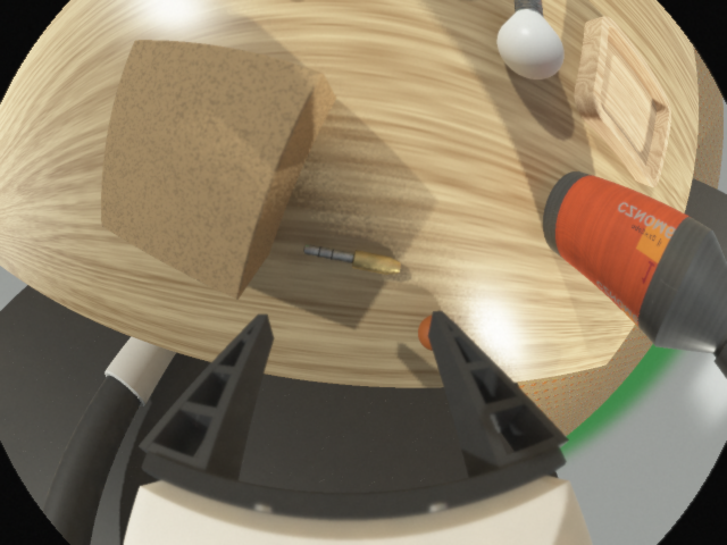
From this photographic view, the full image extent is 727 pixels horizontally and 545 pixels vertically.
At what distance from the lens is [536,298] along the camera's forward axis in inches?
6.75

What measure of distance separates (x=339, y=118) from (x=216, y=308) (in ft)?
0.53

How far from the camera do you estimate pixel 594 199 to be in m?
0.09

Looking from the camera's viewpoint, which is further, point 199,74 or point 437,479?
point 437,479

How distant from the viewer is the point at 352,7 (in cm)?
7.8

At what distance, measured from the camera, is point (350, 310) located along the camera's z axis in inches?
6.78

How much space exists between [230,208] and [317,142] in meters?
0.06

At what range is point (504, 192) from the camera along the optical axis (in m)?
0.13

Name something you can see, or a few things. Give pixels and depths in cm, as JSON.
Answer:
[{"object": "bottle", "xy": [618, 260], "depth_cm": 7.5}, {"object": "plug", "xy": [358, 259], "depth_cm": 14.1}, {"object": "bulb", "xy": [523, 50], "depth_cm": 6.6}, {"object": "box", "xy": [208, 154], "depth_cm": 7.3}]

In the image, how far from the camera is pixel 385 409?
41.9 centimetres

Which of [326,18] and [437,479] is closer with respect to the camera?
[326,18]

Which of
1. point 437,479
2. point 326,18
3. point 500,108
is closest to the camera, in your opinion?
point 326,18

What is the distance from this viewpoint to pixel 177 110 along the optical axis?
0.206 ft

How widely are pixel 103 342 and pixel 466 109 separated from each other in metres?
0.81

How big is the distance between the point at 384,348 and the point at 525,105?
0.655 ft

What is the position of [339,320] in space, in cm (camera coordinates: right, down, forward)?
(-1.8, 3.5, 17.7)

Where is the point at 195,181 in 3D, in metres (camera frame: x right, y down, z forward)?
(-0.066, -0.036, 0.078)

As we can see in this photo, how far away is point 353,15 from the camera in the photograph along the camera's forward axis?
8.1 centimetres
